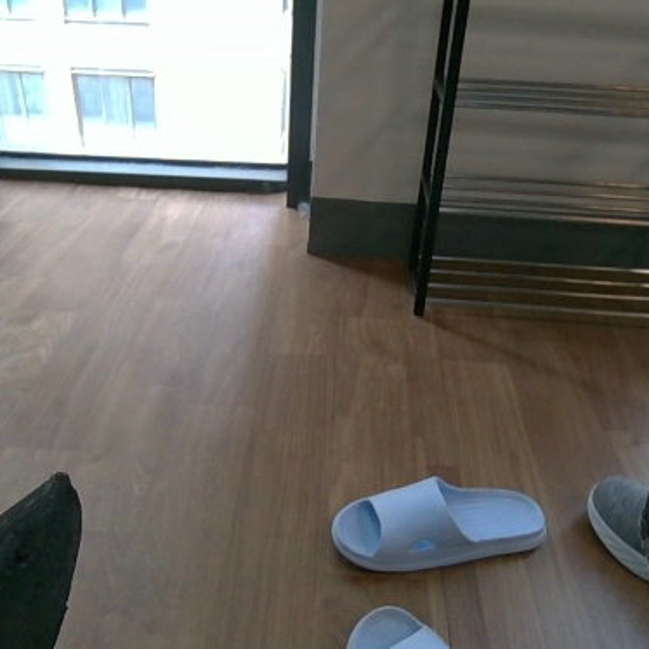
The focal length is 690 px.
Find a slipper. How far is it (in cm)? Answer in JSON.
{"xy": [426, 524], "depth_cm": 69.6}
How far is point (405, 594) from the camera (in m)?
0.693
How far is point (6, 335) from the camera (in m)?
1.105
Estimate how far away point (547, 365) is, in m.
1.019
